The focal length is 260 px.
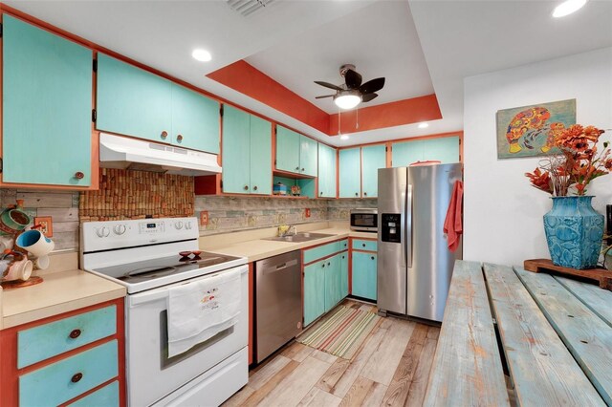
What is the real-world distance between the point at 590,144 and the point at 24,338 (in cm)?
294

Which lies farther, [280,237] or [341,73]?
[280,237]

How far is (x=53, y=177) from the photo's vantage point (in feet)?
4.52

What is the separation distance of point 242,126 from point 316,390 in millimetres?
2219

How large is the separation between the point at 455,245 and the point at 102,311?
9.21ft

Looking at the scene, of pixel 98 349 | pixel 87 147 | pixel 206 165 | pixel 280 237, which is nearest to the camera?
pixel 98 349

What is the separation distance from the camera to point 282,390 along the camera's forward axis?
1874 mm

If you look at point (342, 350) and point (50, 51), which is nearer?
point (50, 51)

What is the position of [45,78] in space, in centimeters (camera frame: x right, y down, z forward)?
(-133, -64, 134)

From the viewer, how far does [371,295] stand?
3350 millimetres

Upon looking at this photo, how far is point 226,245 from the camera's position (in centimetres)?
258

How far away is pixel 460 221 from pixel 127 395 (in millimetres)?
2823

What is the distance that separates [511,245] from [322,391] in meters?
1.65

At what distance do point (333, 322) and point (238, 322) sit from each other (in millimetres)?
1405

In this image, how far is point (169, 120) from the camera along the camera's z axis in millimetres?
1873

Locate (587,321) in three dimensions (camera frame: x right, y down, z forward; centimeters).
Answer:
(98, 41, 91)

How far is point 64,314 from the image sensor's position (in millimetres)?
1130

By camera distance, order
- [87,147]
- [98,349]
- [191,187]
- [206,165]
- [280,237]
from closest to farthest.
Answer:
[98,349] → [87,147] → [206,165] → [191,187] → [280,237]

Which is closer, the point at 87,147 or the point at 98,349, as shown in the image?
the point at 98,349

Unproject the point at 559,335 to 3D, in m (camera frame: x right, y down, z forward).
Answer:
(0.83, 0.43, 0.85)

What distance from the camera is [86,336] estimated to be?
3.89ft

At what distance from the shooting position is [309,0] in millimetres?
1213

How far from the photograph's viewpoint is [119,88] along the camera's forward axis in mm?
1615
